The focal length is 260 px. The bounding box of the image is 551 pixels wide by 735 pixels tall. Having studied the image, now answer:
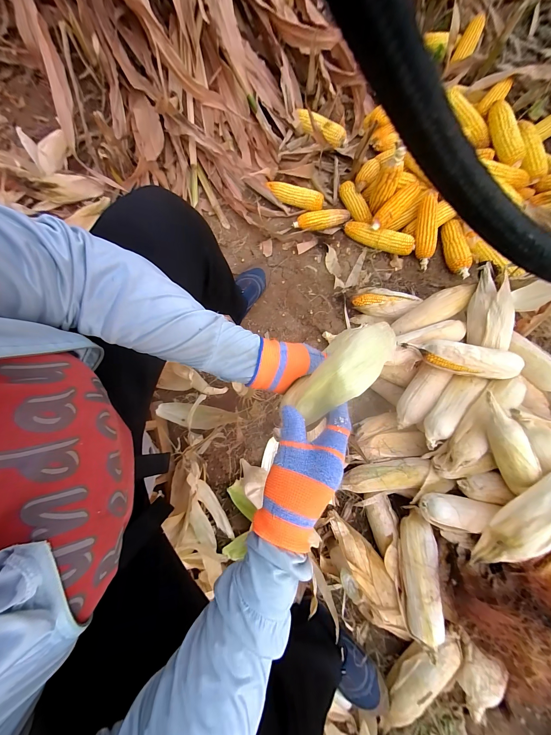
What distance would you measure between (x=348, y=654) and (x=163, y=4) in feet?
5.118

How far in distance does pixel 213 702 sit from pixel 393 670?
57.6 cm

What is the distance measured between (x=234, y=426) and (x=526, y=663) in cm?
61.9

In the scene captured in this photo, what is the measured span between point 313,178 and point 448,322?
614 millimetres

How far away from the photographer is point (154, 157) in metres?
0.733

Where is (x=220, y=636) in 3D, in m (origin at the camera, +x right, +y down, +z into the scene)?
(-0.042, 0.205, 0.197)

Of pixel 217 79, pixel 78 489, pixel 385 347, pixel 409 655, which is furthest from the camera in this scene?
pixel 217 79

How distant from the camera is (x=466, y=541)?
51.5 cm

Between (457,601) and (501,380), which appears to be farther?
(501,380)

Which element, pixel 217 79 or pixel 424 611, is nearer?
pixel 424 611

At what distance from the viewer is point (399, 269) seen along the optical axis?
76.3 cm

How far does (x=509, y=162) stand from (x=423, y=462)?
864mm

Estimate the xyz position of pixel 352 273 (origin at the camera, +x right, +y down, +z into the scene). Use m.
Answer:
(0.232, -0.286, 0.783)

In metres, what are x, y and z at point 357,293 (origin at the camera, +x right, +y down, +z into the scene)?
(0.234, -0.212, 0.737)

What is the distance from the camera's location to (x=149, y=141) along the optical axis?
72.3cm

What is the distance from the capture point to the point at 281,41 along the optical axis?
2.454ft

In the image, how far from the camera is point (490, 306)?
0.549 metres

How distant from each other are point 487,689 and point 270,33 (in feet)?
5.115

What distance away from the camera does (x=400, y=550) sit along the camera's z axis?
543mm

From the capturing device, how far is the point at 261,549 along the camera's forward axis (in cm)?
21.7

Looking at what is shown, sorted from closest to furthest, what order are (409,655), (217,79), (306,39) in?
1. (409,655)
2. (306,39)
3. (217,79)

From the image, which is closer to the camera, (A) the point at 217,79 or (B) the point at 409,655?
(B) the point at 409,655

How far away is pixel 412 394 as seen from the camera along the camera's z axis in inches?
22.83
